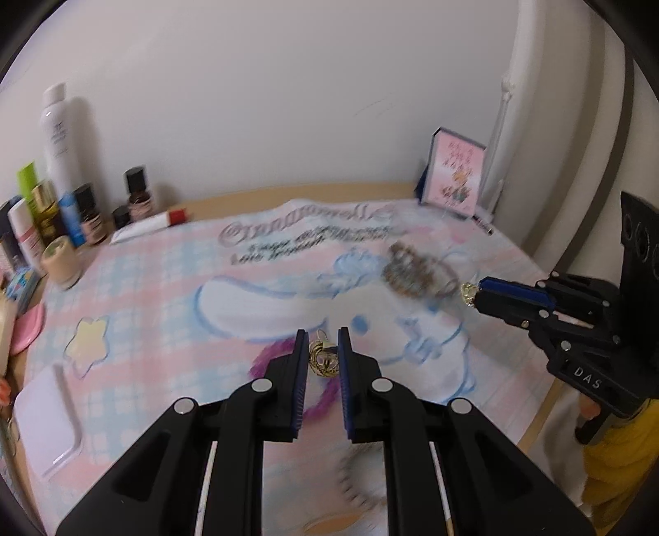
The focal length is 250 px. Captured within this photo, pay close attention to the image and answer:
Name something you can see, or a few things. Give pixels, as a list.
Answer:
- white case (45,425)

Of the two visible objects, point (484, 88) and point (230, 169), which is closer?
point (230, 169)

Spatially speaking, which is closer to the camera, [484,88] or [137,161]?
[137,161]

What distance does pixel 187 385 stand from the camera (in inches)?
6.10

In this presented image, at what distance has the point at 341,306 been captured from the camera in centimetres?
23.8

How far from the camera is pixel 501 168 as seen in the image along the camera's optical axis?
1.874 feet

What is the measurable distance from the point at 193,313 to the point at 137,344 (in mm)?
61

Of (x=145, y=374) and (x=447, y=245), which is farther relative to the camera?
(x=447, y=245)

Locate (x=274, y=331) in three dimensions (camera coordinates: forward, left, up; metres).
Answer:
(0.207, 0.043, -0.046)

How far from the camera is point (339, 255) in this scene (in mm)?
280

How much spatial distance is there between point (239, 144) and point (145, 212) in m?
0.17

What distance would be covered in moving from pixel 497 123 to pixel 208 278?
839 millimetres

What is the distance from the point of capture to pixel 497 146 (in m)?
0.56

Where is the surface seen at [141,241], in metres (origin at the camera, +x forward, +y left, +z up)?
(0.257, 0.233, 0.045)

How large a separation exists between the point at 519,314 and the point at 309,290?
186 mm

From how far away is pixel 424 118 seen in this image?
1.471 ft

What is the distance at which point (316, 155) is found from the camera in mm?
417

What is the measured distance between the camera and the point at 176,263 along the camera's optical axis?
9.50 inches
